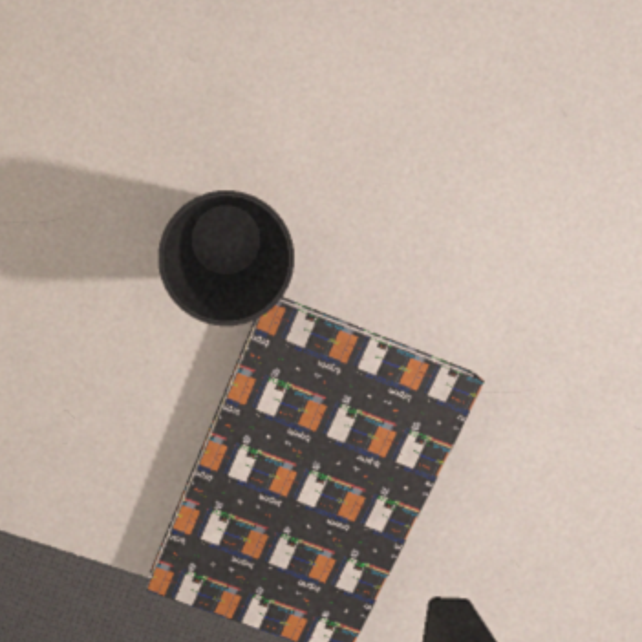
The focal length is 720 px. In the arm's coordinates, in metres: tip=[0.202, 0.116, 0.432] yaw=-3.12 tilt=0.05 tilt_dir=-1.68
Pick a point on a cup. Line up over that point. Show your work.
Cup: pixel (225, 258)
Where the gripper would land: (220, 259)
Offset right in the image ≈ 0.003 m
Offset up in the image ≈ 0.001 m
Image right, in the arm's axes = (cos(yaw), sin(yaw)) = (cos(-3.12), sin(-3.12)) = (-1.000, -0.022)
Image up, in the arm's axes = (-sin(yaw), cos(yaw)) = (0.022, -1.000)
Move = offset right · image right + offset up · image up = 0.003 · (-1.000, -0.022) + 0.001 · (0.022, -1.000) = (-0.003, -0.001) m
Goal = tip + move = (0.202, 0.116) + (-0.003, -0.001) = (0.199, 0.115) m
Length of the move = √((-0.003)² + (-0.001)²) = 0.003 m
Already lined up (within 0.02 m)? 0.003 < 0.02, so yes
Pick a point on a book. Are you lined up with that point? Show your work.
Book: pixel (311, 476)
Where the gripper would land: (220, 259)
Offset right in the image ≈ 0.070 m
Offset up in the image ≈ -0.144 m
Image right, in the arm's axes = (cos(yaw), sin(yaw)) = (cos(-3.12), sin(-3.12)) = (-1.000, -0.022)
Image up, in the arm's axes = (-sin(yaw), cos(yaw)) = (0.022, -1.000)
Move = offset right · image right + offset up · image up = 0.070 · (-1.000, -0.022) + (-0.144) · (0.022, -1.000) = (-0.073, 0.142) m
Goal = tip + move = (0.202, 0.116) + (-0.073, 0.142) = (0.129, 0.258) m
Length of the move = √((-0.073)² + 0.142²) = 0.160 m
Lined up (within 0.02 m)? 0.160 ≥ 0.02, so no
